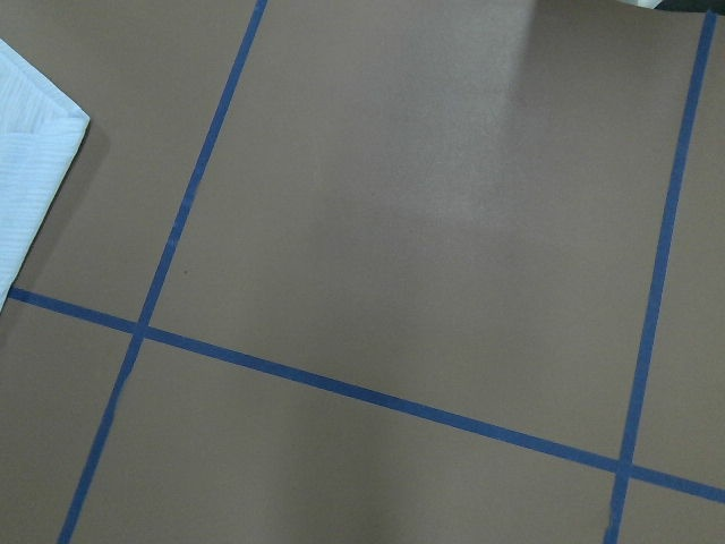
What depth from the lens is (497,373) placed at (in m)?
0.416

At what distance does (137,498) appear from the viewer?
0.411 meters

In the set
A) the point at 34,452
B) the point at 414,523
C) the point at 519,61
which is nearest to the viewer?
the point at 414,523

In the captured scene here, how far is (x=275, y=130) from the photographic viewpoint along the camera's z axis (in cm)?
47.0

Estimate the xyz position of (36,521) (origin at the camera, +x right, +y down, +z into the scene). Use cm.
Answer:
(-25.8, 19.9, 41.1)

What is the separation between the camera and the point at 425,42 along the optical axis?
0.479m

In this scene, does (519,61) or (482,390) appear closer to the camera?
(482,390)

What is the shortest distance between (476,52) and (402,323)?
255 mm

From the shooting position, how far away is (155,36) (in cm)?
49.6

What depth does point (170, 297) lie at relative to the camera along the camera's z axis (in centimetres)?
44.3

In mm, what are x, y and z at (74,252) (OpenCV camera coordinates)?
(-252, -16, 456)

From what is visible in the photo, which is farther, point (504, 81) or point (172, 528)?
point (504, 81)

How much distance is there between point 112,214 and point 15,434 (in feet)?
0.647

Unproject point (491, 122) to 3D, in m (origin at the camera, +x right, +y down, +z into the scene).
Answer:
(0.112, -0.129, 0.460)

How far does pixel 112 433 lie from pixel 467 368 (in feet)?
0.952

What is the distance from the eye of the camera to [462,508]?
397 millimetres

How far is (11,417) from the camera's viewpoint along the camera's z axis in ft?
1.407

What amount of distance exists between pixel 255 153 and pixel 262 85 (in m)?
0.067

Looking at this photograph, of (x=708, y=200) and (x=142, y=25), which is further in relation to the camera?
(x=142, y=25)

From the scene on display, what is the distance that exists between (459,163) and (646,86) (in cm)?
17.9

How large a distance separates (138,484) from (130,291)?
15.6 centimetres

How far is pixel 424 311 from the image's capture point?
42.9 cm

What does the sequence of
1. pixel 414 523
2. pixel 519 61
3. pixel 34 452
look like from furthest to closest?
pixel 519 61
pixel 34 452
pixel 414 523
